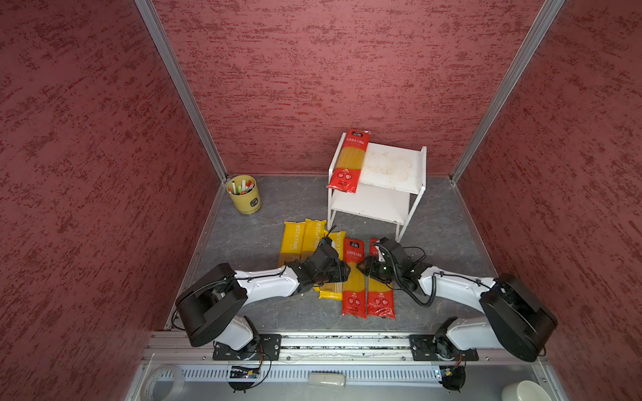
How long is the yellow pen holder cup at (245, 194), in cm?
17.1
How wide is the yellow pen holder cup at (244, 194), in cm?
12.1
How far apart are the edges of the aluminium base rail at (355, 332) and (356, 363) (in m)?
0.083
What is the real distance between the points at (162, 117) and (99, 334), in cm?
64.9
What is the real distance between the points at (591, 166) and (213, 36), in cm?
115.1
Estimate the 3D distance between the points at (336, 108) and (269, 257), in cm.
65.0
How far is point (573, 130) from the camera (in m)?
0.669
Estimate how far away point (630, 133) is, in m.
0.541
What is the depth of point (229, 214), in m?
1.086
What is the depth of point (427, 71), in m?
0.863
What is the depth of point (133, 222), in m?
0.693
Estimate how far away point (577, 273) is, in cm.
65.2
